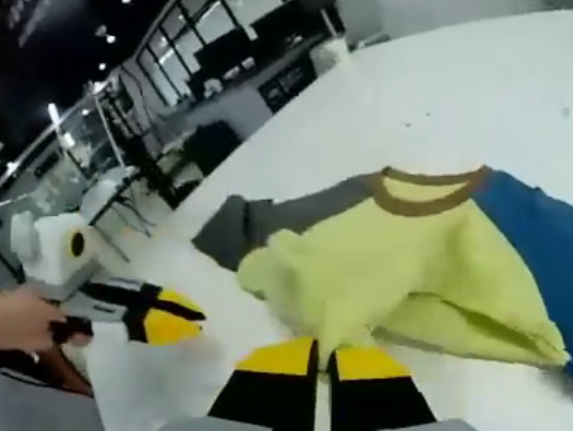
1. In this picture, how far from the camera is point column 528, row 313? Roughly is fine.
0.16 metres
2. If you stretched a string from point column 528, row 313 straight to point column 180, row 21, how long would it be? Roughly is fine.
5.81 metres
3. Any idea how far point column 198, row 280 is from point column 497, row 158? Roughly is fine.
0.40 metres
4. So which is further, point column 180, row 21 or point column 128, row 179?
point column 180, row 21
